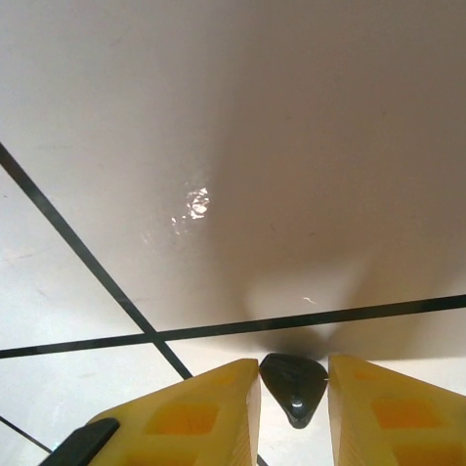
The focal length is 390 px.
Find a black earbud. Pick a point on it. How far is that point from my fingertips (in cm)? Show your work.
Where the fingertips would meet: at (293, 378), depth ≈ 9.3 cm
Black earbud: at (293, 380), depth ≈ 9.1 cm
Forward = object depth - fingertip depth = 9.1 - 9.3 = -0.2 cm
Right of the fingertips ≈ 0.0 cm
Down from the fingertips ≈ 0.0 cm
Total distance = √(forward² + right² + down²) = √((-0.2)² + 0.0² + 0.0²) = 0.2 cm
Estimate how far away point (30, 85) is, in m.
0.062
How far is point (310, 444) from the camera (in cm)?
13.1
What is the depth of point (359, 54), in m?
0.053
